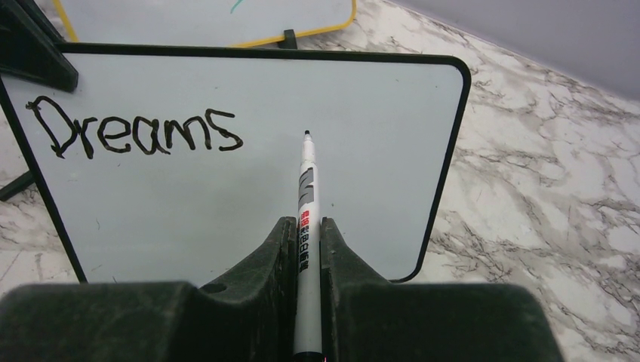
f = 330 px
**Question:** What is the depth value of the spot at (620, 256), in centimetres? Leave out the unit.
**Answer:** 41.5

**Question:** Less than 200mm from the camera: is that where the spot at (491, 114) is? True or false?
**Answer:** False.

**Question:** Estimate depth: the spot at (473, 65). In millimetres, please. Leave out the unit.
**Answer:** 517

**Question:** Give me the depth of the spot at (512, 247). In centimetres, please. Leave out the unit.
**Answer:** 39.4

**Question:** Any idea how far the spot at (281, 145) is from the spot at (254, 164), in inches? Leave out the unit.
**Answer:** 0.9

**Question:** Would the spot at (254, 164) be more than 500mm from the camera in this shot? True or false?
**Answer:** False.

